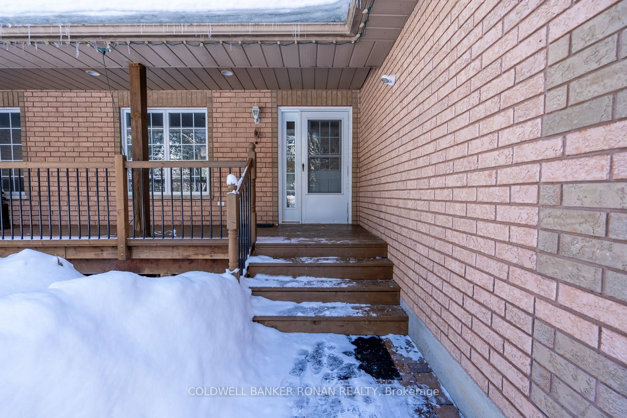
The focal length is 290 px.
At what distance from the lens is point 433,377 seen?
200 centimetres

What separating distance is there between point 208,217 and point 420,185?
3.86m

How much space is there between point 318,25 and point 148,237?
116 inches

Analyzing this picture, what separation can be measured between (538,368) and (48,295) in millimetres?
2067

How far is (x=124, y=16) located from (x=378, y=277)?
3688 mm

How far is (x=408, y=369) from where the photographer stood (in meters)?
2.09

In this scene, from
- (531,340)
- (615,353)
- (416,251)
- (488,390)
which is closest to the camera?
(615,353)

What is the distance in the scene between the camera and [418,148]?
2371 mm

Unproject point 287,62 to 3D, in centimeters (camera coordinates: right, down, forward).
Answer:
(-33, -185, 365)

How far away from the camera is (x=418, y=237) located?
7.85 feet

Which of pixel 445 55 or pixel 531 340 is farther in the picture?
pixel 445 55

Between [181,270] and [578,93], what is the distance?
11.8 feet

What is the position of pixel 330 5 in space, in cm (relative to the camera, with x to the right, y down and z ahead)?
(16, -192, 272)

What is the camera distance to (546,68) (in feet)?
3.59

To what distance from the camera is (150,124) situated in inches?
199

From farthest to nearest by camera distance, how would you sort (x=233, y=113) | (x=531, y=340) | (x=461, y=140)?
(x=233, y=113) → (x=461, y=140) → (x=531, y=340)

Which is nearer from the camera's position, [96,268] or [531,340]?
[531,340]

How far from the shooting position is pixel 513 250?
4.17ft

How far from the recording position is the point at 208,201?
502 cm

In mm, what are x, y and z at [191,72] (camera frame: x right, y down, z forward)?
(-1732, -1949, 4109)

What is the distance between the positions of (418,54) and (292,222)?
3452 mm

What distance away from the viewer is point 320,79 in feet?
14.6

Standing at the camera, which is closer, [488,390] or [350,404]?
[488,390]
